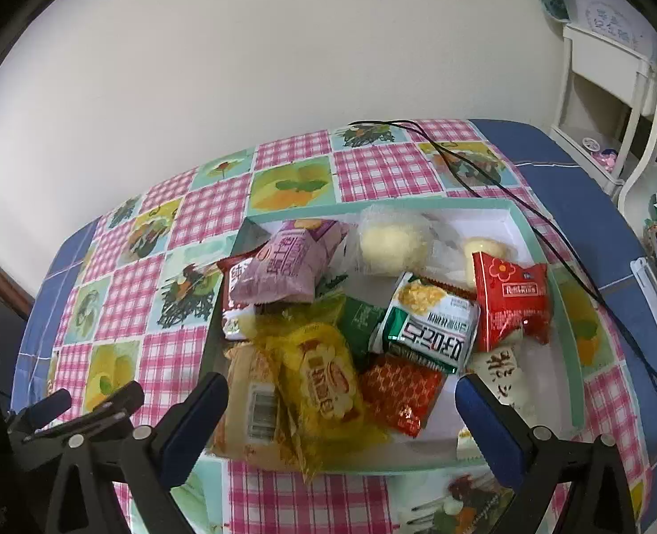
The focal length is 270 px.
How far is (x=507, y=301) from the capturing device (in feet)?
0.531

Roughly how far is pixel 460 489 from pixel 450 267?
187 millimetres

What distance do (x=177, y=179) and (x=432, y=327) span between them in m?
0.506

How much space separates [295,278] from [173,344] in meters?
0.173

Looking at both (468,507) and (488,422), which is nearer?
(488,422)

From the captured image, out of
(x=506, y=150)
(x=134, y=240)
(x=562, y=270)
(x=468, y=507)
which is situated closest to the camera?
(x=468, y=507)

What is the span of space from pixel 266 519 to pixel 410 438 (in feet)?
0.414

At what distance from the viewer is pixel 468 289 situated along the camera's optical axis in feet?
0.692

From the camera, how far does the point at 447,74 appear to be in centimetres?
37.0

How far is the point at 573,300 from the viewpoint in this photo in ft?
0.614

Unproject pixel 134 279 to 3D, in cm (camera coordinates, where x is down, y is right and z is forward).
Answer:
(1.0, -27.8, 32.2)

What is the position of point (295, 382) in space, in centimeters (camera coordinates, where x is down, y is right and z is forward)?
(6.2, -1.9, 13.8)

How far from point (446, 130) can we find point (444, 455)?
451mm

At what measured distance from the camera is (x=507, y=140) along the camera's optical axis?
0.363 m

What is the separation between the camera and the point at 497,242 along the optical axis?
7.60 inches

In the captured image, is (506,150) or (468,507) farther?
(506,150)

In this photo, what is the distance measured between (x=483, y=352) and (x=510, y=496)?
0.381ft

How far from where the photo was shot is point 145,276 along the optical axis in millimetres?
319

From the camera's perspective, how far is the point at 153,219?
392mm

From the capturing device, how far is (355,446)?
0.474 ft

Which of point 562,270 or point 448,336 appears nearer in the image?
point 448,336

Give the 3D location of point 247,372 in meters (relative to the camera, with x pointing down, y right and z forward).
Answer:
(0.069, -0.055, 0.167)

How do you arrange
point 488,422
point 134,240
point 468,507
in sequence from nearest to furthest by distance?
point 488,422
point 468,507
point 134,240
